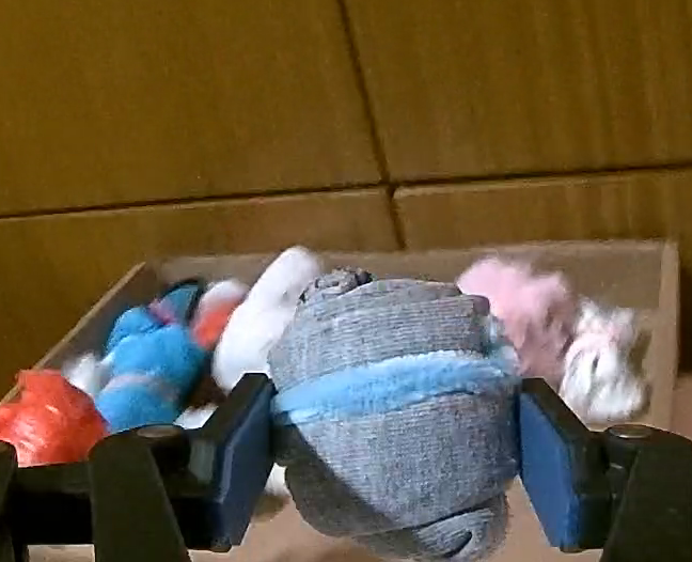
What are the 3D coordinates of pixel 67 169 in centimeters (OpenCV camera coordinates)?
(-17.0, -6.5, 46.5)

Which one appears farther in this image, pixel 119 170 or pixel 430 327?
pixel 119 170

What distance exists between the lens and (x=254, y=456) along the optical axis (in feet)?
0.39

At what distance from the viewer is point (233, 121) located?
0.40m

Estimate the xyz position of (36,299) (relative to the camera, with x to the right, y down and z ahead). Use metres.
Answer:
(-0.221, 0.016, 0.543)

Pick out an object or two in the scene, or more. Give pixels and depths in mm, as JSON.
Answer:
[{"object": "grey sock roll", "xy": [398, 418], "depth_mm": 123}]

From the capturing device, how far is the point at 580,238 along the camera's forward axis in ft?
1.21

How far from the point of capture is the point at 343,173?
0.40m

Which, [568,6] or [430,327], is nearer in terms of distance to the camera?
[430,327]

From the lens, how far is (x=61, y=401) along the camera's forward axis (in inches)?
8.44

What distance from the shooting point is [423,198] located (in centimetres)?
38.8

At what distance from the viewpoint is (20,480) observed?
0.09 metres

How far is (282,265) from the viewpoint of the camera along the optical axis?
1.398 ft

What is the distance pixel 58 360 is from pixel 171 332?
73 mm

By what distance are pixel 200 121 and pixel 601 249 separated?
0.702ft

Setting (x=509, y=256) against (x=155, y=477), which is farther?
(x=509, y=256)

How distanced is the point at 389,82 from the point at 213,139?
0.11 meters

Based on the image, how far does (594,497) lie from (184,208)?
380mm
